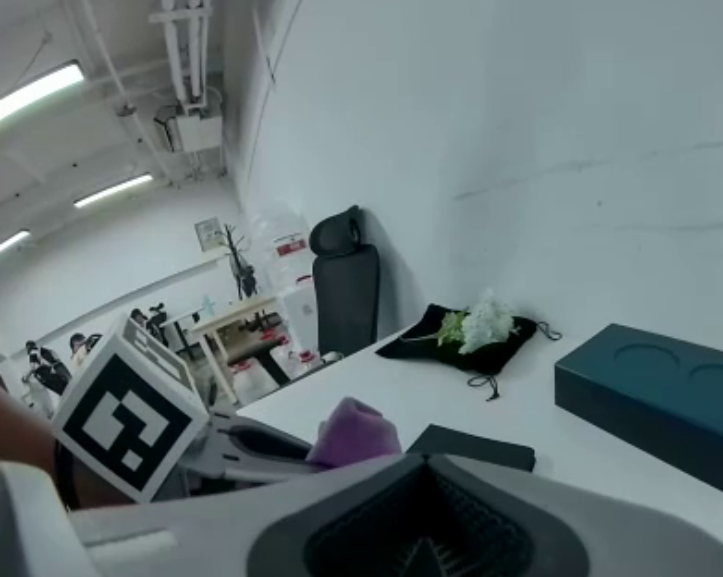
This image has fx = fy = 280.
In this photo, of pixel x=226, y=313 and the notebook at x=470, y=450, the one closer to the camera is the notebook at x=470, y=450.
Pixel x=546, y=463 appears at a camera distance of 9 in.
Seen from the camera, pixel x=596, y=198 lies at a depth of 13 in.
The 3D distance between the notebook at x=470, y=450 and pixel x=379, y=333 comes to 39 in.
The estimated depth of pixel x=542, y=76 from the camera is 14 in.
